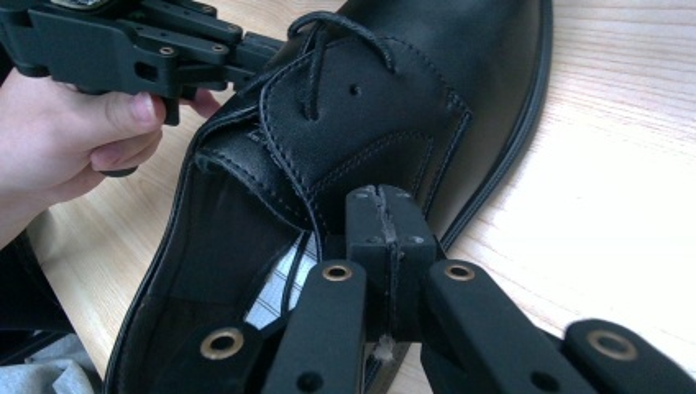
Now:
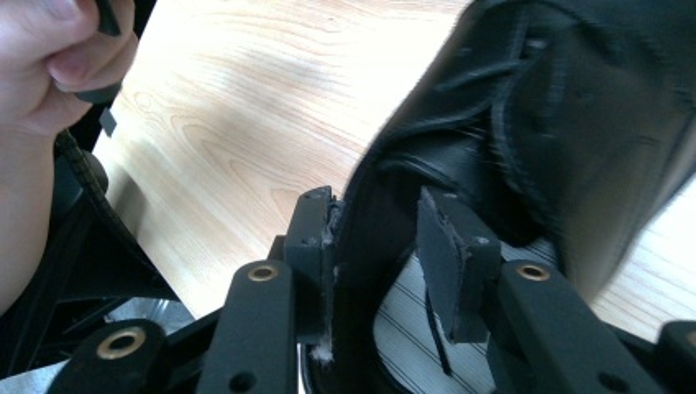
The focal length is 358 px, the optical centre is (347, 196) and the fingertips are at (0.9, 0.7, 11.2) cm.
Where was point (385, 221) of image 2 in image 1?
[237, 234]
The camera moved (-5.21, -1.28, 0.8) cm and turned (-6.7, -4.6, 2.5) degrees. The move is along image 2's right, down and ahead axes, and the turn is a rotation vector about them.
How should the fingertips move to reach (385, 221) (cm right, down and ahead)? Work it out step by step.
Same point in image 1: (237, 234)
Lens distortion: small
Without the rotation = (237, 234) rotated by (6.7, 4.6, -2.5) degrees = (269, 196)
Disparity in x = 269 - 385 = -116 px
Pixels from centre = 269 - 347 = -78 px
Depth = (focal length * move right - pixels from centre * move ahead) / disparity = (358 * (-5.21) - (-78) * 0.8) / (-116) = (-1865.18 - (-62.4)) / (-116) = -1802.78 / (-116) = 15.5 cm
Right of the camera = (x - centre x) * depth / focal length = (385 - 347) * 15.5 / 358 = 1.6 cm
Down from the camera = (y - centre y) * depth / focal length = (221 - 196) * 15.5 / 358 = 1.1 cm
From the fingertips = (right, down, depth) - fingertips = (1.6, 1.1, 15.5) - (0.9, 0.7, 11.2) = (0.7, 0.4, 4.3) cm
Between the fingers? no
